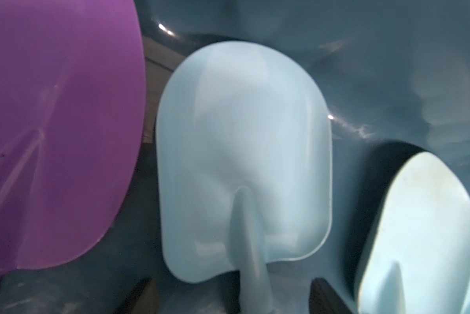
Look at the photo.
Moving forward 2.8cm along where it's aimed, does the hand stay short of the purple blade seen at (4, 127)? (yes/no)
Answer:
no
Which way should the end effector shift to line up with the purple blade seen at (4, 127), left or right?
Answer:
left
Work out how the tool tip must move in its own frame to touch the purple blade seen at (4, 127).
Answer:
left by 7.1cm, up by 5.4cm and forward by 1.3cm
